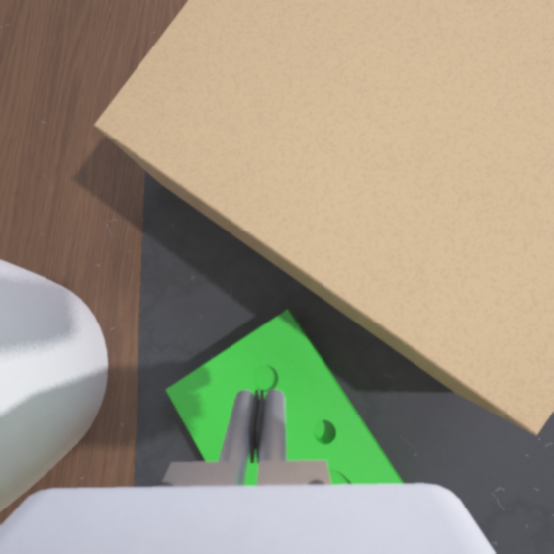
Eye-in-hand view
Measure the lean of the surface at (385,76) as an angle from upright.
90°

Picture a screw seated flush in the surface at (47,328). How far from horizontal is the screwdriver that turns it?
8°

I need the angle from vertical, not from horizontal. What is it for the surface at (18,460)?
6°

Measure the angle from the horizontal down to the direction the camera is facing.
81°

